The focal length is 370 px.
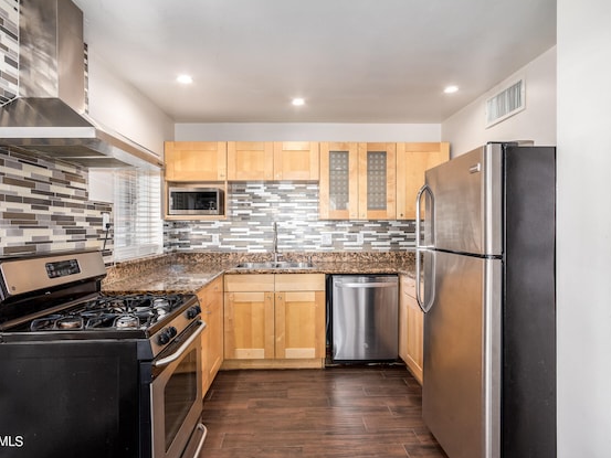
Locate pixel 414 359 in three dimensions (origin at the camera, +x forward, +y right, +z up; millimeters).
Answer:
(3005, 891, -1061)

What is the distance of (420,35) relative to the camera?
2129 mm

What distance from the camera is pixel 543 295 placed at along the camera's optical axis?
1.62m

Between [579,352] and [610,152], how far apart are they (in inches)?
29.6

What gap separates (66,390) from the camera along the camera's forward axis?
1357mm

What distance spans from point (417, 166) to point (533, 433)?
8.45 feet

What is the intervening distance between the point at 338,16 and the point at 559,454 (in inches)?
89.0

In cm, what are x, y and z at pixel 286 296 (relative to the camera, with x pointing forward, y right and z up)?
(328, -17, -60)

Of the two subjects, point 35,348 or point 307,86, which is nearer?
point 35,348

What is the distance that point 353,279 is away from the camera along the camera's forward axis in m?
3.29

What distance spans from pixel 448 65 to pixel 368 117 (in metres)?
1.20

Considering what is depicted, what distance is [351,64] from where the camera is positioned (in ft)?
8.17

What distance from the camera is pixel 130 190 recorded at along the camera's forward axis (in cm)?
295

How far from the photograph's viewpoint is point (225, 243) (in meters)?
3.89

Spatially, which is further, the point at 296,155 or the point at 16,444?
the point at 296,155

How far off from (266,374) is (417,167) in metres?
2.44

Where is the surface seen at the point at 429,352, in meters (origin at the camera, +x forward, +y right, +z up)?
(2.21, 0.74, -0.74)

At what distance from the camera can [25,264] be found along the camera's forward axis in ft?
4.94

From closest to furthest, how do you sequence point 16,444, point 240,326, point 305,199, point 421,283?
point 16,444 < point 421,283 < point 240,326 < point 305,199

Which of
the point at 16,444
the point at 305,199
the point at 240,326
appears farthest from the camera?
the point at 305,199

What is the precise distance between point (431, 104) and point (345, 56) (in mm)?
1304

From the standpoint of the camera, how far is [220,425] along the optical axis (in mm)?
2378

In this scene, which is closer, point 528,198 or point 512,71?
point 528,198
